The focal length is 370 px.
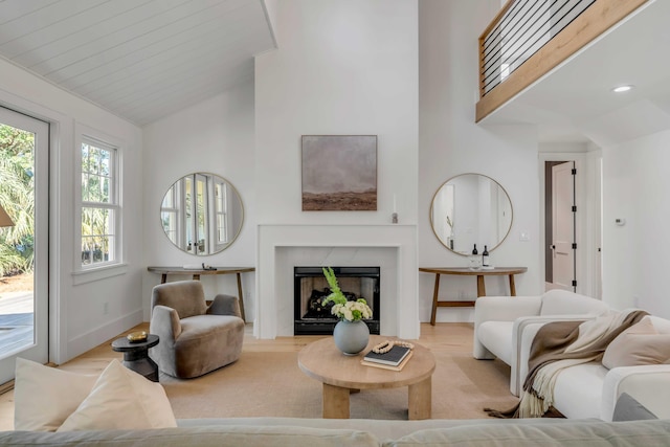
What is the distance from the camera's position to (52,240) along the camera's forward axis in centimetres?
322

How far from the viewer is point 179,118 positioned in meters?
4.66

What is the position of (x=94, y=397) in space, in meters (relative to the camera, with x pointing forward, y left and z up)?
(1.00, 0.64, -0.47)

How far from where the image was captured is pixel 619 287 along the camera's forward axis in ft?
14.2

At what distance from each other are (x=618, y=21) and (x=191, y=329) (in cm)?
363

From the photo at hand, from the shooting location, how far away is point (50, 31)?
2652 millimetres

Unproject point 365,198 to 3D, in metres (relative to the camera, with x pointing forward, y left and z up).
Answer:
(4.08, -0.34, 0.27)

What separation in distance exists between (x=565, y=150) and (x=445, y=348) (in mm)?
4016

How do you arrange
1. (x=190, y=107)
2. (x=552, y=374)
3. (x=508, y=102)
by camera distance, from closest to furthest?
(x=552, y=374) < (x=508, y=102) < (x=190, y=107)

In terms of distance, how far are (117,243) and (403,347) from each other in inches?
136

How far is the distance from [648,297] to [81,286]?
5681 millimetres

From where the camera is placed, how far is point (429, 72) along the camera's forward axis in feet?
15.5

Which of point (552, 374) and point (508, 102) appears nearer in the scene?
point (552, 374)

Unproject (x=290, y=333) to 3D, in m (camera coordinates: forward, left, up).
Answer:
(4.14, 0.49, -1.22)

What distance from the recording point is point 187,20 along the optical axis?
3.17 meters

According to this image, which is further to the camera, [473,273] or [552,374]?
[473,273]

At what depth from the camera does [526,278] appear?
4652 millimetres

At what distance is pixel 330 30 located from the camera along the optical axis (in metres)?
4.13

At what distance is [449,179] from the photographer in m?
4.68

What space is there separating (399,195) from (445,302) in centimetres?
151

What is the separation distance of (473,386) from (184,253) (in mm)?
3563

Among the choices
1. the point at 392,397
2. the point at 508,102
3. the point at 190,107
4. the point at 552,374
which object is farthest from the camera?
the point at 190,107
